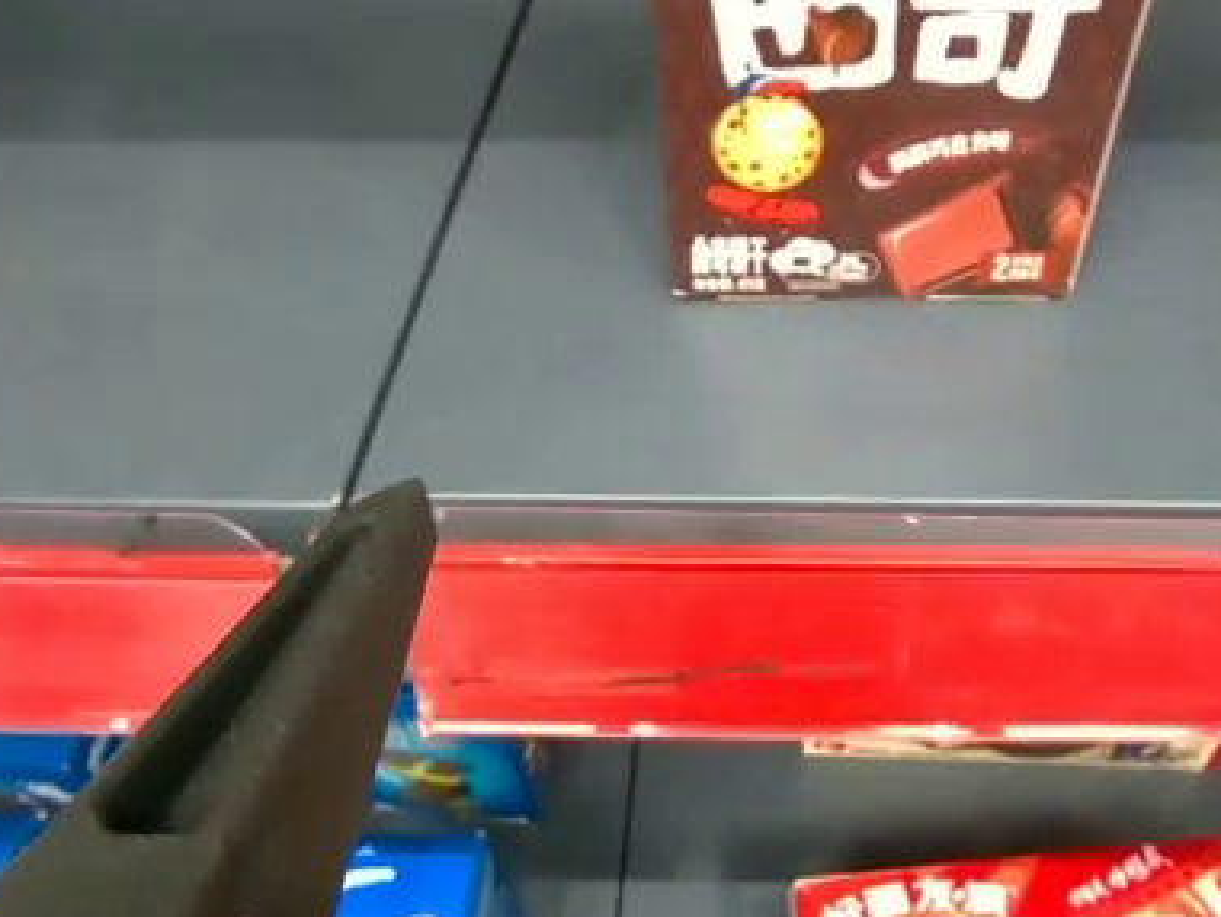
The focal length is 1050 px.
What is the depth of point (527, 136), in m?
0.29
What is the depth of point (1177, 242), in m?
0.26
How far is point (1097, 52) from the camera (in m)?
0.20
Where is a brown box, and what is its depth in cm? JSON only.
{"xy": [889, 100], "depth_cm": 20.2}
